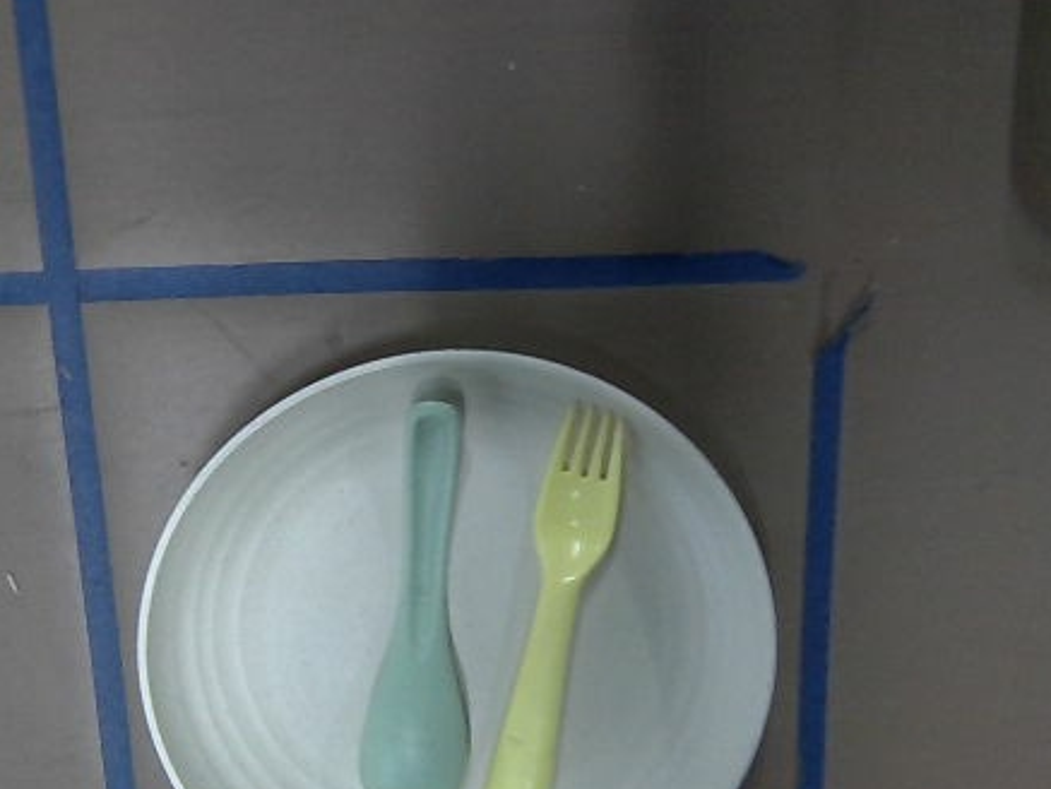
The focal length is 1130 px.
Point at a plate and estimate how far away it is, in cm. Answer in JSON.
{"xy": [270, 588], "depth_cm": 37.0}
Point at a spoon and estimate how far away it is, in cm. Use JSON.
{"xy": [414, 756], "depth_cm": 38.9}
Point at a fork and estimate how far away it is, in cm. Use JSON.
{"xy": [573, 515], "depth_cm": 35.7}
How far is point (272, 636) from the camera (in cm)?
37.5
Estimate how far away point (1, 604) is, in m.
0.373
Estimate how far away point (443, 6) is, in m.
0.330
